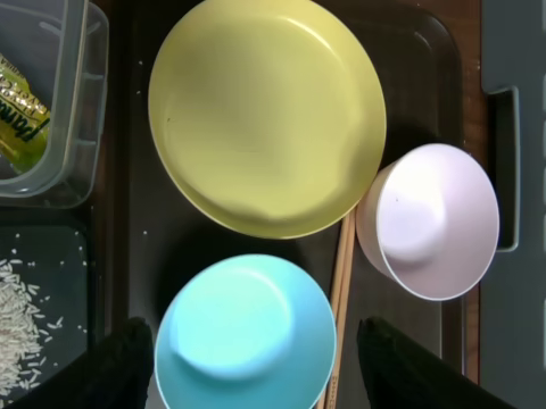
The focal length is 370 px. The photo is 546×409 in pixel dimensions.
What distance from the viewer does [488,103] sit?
1.213ft

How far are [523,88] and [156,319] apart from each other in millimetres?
365

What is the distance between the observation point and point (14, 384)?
22.1 cm

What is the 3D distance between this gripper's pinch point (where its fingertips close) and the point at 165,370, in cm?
16.4

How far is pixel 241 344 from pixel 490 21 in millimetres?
379

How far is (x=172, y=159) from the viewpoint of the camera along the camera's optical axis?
0.254 metres

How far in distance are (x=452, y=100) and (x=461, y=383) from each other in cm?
34.8

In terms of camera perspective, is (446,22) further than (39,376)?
Yes

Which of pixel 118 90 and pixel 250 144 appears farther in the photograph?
pixel 250 144

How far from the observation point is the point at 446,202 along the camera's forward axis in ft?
1.079

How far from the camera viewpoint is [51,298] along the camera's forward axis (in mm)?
231

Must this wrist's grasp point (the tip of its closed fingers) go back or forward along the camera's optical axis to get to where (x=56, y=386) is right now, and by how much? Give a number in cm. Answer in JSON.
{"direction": "back", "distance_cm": 3.7}

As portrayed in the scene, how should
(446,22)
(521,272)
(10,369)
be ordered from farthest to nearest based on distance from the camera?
(446,22) > (521,272) > (10,369)

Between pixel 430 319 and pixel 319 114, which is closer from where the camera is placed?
pixel 319 114

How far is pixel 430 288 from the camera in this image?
0.954ft

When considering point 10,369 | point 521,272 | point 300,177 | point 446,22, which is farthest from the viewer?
point 446,22

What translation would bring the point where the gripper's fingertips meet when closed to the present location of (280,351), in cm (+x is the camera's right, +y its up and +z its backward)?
(1.1, -7.9, -18.7)

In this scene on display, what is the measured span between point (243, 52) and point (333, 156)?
108mm

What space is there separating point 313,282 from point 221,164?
10.7 centimetres

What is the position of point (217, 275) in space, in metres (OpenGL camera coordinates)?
(-0.041, -0.052, -0.268)

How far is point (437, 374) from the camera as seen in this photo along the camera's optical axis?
0.065 m

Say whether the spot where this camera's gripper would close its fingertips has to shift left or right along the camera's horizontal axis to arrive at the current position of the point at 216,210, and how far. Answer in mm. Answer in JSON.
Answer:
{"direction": "left", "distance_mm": 35}

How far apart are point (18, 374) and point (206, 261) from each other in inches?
5.41

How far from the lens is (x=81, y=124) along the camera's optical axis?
238 millimetres

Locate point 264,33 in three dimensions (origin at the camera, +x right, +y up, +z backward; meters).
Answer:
(-0.007, 0.132, -0.285)

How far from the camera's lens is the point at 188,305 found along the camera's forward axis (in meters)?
0.260

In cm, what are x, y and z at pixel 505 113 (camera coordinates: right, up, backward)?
(21.5, 8.5, -35.2)
